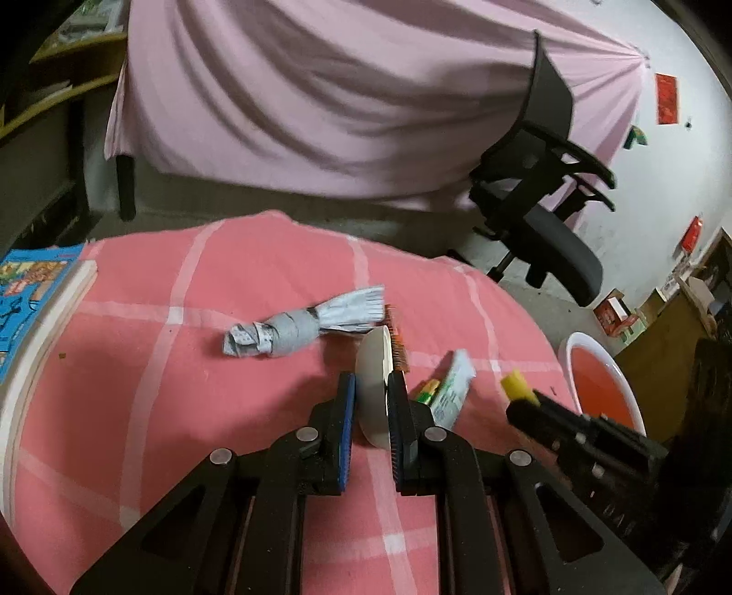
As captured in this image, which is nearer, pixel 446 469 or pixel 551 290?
pixel 446 469

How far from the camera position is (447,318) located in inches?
7.89

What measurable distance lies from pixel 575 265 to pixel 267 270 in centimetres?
60.0

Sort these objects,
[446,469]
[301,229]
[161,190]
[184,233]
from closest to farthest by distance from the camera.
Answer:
[446,469] < [184,233] < [301,229] < [161,190]

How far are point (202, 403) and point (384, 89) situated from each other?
2.710 ft

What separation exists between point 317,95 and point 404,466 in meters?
0.830

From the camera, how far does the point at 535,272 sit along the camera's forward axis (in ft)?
2.372

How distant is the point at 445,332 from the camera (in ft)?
0.629

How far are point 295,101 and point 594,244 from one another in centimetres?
170.0

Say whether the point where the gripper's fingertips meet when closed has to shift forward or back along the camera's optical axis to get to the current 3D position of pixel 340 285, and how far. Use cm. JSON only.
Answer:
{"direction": "forward", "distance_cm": 4.3}

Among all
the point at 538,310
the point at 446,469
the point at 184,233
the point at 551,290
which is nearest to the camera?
the point at 446,469

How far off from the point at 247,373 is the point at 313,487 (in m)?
0.071

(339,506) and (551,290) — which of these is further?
(551,290)

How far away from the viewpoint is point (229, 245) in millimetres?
162

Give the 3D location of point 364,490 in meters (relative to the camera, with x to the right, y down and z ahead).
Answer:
(-0.001, 0.080, 0.106)

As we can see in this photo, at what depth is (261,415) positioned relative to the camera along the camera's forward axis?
0.367ft

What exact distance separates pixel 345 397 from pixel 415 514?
6.8 centimetres

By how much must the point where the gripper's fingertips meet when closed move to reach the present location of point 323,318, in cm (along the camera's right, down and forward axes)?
(-2.2, -3.0, 1.0)

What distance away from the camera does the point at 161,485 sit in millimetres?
70

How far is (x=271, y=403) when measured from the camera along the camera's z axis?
118 millimetres

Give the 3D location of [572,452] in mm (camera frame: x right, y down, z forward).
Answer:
(101, 70, 98)

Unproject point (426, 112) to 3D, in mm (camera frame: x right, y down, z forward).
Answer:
(174, -584, 675)

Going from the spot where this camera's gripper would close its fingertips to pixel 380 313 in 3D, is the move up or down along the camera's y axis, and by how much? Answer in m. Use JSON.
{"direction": "up", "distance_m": 0.033}

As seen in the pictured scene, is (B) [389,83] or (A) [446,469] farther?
(B) [389,83]

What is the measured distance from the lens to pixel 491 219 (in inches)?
22.30

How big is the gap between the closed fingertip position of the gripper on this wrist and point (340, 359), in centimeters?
2.4

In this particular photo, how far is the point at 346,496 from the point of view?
0.101 meters
